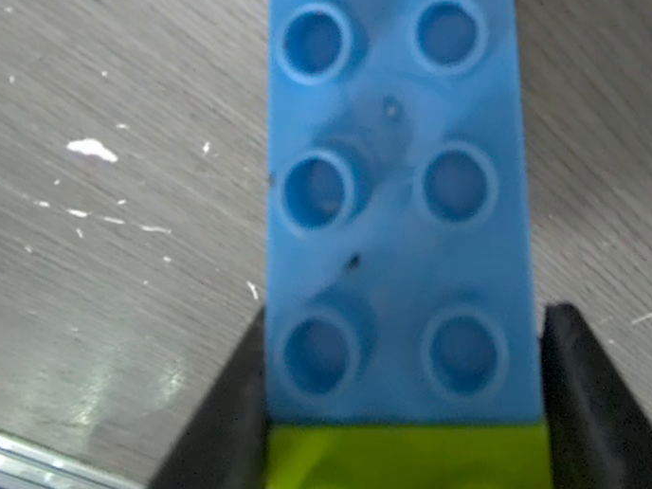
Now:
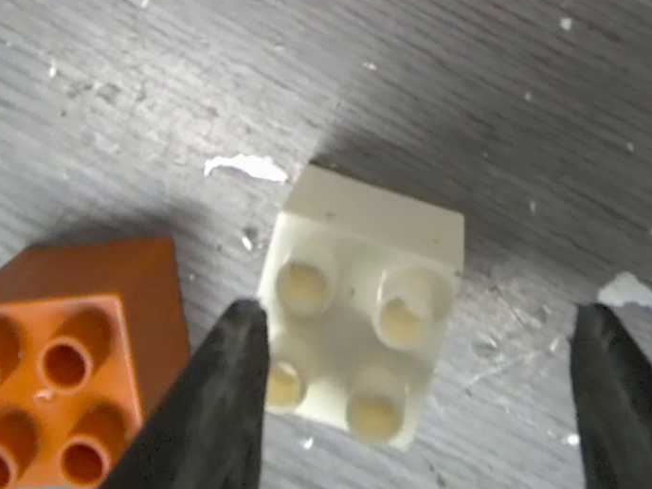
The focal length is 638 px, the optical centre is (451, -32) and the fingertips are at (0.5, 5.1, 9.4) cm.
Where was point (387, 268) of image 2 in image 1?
out of view
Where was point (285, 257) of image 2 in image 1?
out of view
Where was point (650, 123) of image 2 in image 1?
[123, 65]
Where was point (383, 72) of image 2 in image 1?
out of view
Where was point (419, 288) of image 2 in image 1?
out of view
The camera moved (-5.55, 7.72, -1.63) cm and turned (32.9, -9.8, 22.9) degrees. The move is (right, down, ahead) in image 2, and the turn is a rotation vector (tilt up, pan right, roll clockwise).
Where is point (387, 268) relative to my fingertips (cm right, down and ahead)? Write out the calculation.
Same point in image 1: out of view, so can't triangulate
Estimated depth ~ 10.1 cm
Right of the camera ~ -1.0 cm
Down from the camera ~ 4.4 cm
Offset = (right, down, depth) - fingertips = (-1.0, 4.4, 10.1) - (0.5, 5.1, 9.4) = (-1.5, -0.7, 0.7) cm
Between the fingers? maybe
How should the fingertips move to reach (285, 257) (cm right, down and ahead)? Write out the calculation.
Same point in image 1: out of view, so can't triangulate
Estimated depth ~ 10.1 cm
Right of the camera ~ -2.6 cm
Down from the camera ~ 4.3 cm
Offset = (right, down, depth) - fingertips = (-2.6, 4.3, 10.1) - (0.5, 5.1, 9.4) = (-3.1, -0.8, 0.7) cm
Between the fingers? maybe
